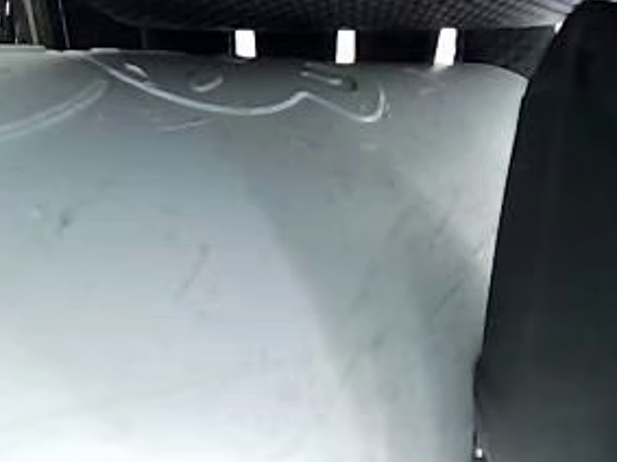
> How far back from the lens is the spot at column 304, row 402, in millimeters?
74 mm
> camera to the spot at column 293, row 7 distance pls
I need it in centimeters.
7.8 cm
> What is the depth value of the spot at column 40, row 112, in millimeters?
77 mm
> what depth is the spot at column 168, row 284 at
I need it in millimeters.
72 mm
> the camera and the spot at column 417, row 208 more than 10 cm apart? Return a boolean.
False
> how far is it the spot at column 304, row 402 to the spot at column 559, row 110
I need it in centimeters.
4.1 cm
